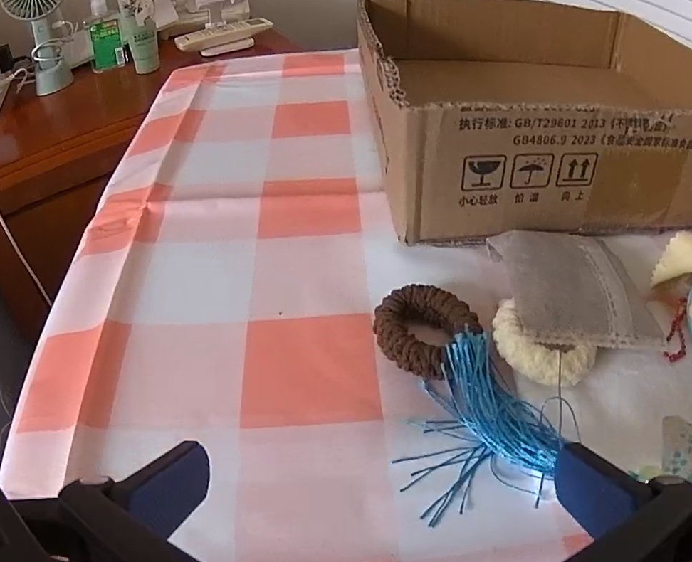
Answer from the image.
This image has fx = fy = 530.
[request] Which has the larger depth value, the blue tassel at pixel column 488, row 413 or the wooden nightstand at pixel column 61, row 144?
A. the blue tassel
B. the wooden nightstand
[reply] B
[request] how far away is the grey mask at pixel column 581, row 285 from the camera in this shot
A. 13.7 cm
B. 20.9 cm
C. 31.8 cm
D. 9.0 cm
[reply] B
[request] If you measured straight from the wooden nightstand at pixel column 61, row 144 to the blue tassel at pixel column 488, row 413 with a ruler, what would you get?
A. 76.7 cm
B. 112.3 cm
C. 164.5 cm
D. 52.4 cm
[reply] D
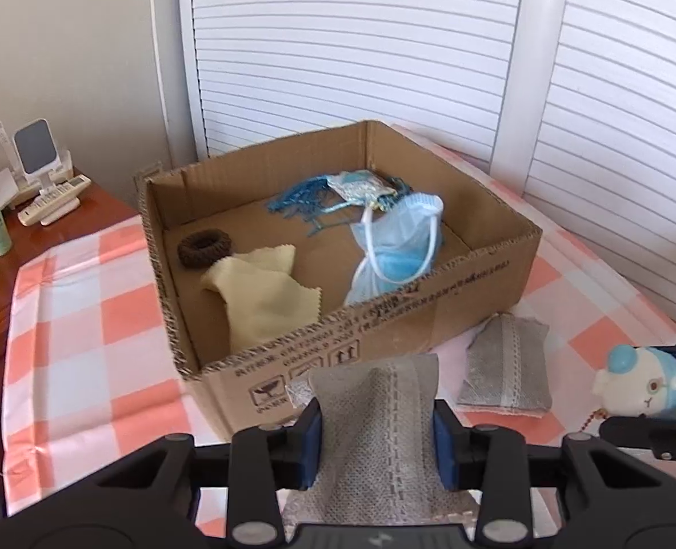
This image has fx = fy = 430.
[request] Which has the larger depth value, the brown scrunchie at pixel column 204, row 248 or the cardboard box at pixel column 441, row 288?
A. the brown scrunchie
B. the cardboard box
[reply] A
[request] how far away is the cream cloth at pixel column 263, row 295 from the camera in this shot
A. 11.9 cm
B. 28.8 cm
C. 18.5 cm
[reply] B
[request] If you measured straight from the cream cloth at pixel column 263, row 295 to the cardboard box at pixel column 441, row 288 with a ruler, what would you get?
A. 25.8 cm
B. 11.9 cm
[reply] B
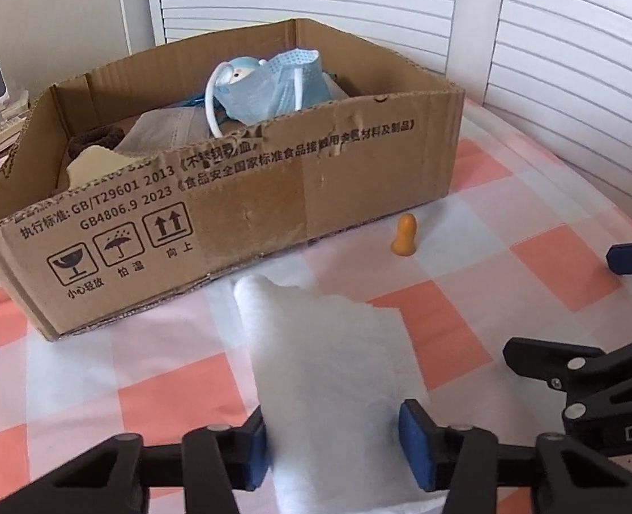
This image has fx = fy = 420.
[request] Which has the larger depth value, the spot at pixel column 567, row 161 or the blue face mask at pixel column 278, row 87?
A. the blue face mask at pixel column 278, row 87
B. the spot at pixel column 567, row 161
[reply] B
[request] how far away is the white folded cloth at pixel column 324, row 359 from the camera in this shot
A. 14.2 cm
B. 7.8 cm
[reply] A
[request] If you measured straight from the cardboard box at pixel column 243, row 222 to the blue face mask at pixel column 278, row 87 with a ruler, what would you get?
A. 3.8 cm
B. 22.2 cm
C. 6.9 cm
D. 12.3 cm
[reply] C
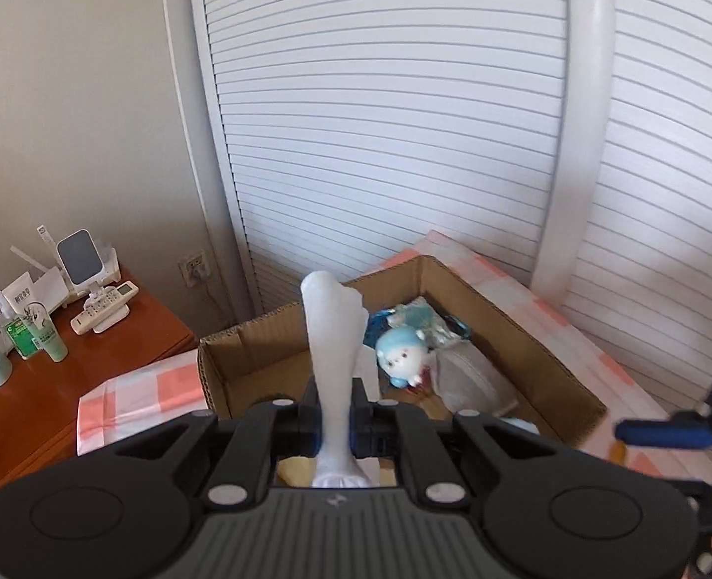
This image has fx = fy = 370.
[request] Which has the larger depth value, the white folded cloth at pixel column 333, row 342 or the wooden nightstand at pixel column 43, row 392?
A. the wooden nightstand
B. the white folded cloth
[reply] A
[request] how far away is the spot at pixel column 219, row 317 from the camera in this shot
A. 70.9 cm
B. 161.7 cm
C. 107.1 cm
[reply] C
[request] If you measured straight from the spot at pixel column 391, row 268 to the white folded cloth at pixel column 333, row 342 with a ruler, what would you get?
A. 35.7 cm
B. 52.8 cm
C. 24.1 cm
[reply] C
